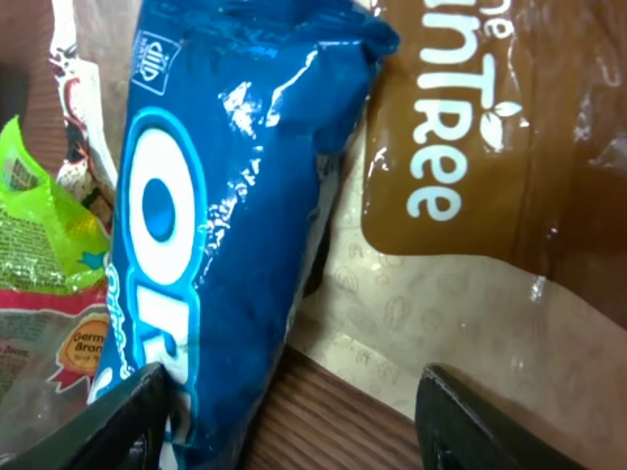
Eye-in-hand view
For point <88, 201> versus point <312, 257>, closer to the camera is point <312, 257>.
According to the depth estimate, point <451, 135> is 3.5 inches from the camera.
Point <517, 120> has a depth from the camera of 3.5 inches.
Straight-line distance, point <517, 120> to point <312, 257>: 2.0 inches.
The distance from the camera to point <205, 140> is 3.1 inches.
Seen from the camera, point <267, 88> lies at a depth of 2.9 inches.
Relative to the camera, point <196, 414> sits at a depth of 3.7 inches.
